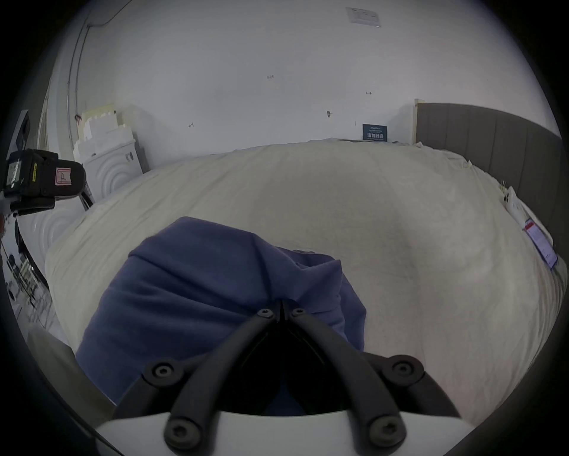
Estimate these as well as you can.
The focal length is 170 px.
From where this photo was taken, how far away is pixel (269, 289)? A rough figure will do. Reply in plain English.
Its depth is about 11 cm.
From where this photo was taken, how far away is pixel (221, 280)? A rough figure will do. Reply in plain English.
Its depth is about 11 cm.
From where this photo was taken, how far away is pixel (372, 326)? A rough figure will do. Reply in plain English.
Its depth is about 11 cm.
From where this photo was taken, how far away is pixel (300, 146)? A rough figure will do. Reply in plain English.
Its depth is about 72 cm.
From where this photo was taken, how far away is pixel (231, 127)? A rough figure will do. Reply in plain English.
Its depth is about 99 cm.
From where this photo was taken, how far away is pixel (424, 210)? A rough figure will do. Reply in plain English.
Its depth is about 22 cm.
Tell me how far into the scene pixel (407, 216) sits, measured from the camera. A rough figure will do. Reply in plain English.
Pixel (407, 216) sits about 21 cm away.
